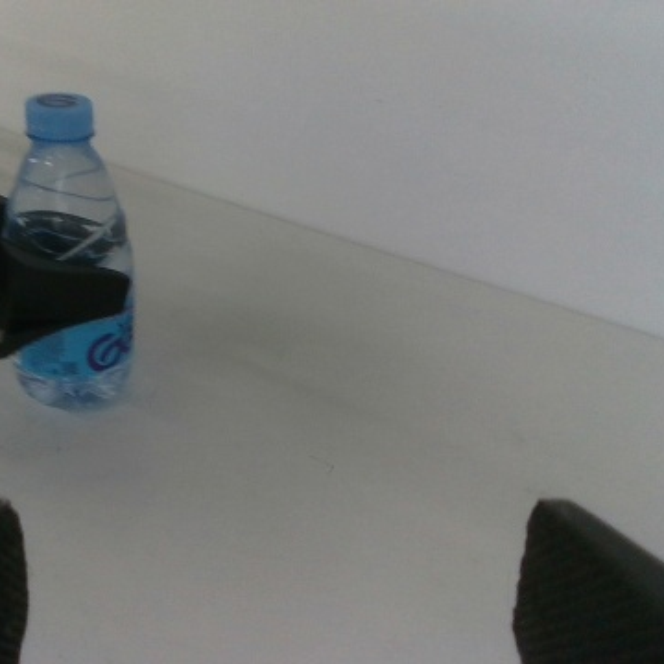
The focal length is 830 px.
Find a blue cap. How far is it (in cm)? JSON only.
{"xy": [58, 111], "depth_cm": 38.3}
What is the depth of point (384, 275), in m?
0.596
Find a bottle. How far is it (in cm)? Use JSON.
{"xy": [67, 218], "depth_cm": 39.5}
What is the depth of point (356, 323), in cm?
54.9
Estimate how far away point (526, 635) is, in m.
0.116
